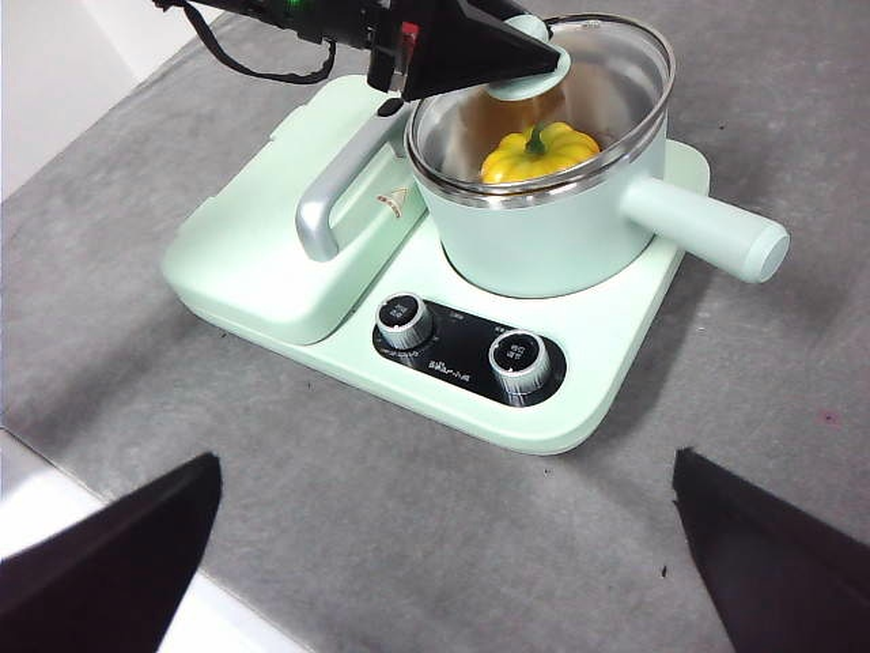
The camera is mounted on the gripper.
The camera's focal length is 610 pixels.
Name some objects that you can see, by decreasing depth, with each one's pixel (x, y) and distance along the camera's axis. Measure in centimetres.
1. mint green electric cooker: [362, 246]; 42.6 cm
2. yellow pumpkin: [536, 151]; 39.4 cm
3. mint green pot: [574, 230]; 34.2 cm

